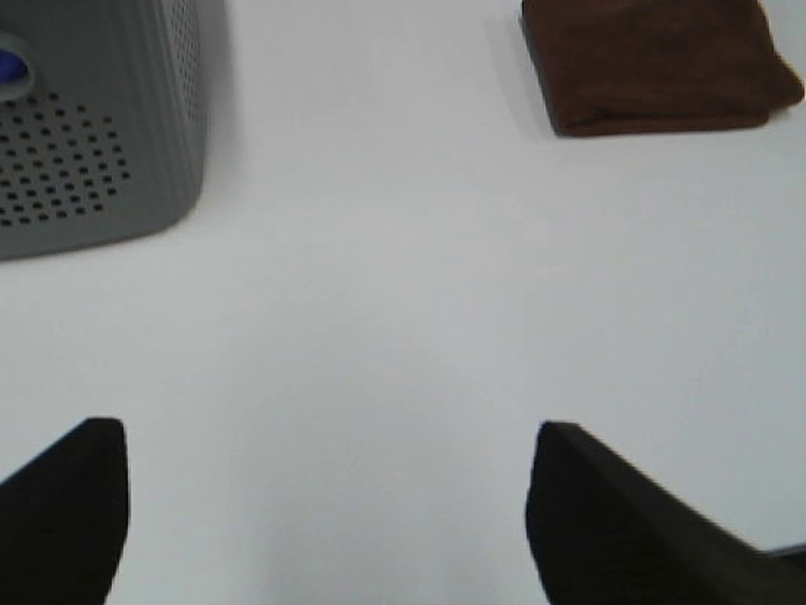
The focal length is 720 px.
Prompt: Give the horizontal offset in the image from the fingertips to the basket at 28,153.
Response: Something like 15.8 centimeters left.

